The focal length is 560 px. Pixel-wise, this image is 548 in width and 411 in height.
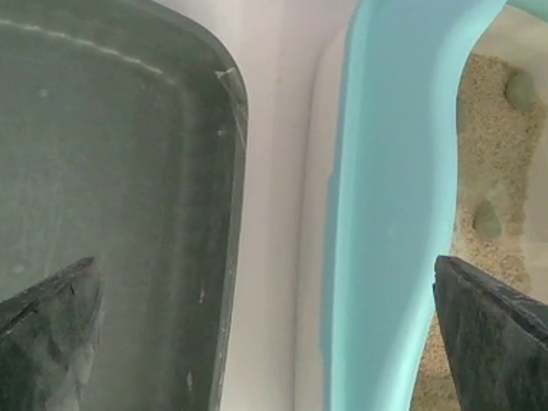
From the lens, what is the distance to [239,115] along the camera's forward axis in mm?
383

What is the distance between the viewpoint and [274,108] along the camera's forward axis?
46.7 centimetres

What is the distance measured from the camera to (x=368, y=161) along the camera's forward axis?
0.382m

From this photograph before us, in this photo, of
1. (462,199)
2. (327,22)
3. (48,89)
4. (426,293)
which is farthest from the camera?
(462,199)

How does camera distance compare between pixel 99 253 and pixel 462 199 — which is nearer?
pixel 99 253

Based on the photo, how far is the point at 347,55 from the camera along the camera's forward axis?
0.394 meters

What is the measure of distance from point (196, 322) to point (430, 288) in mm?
164

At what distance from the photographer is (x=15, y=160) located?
36.8 centimetres

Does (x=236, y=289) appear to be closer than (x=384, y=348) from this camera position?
No

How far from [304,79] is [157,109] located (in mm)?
136

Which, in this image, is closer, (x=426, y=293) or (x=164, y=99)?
(x=426, y=293)

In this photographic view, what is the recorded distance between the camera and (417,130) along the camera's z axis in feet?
1.167

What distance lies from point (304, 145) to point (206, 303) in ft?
0.547

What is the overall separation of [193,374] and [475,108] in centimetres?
38.3

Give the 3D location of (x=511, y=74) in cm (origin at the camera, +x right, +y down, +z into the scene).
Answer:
(24.8, -13.7, 58.1)

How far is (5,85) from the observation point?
0.365 metres

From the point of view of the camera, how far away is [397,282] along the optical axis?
0.357 metres

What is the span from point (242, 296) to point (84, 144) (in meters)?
0.168

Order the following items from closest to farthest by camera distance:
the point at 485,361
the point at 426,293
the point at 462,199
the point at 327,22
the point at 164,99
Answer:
the point at 485,361 → the point at 426,293 → the point at 164,99 → the point at 327,22 → the point at 462,199

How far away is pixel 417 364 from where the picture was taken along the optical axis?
360 millimetres

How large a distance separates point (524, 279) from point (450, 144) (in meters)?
0.320

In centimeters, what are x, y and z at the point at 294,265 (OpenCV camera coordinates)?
(1.7, 5.0, 47.2)

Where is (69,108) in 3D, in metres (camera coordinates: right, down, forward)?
(-0.141, -0.067, 0.385)
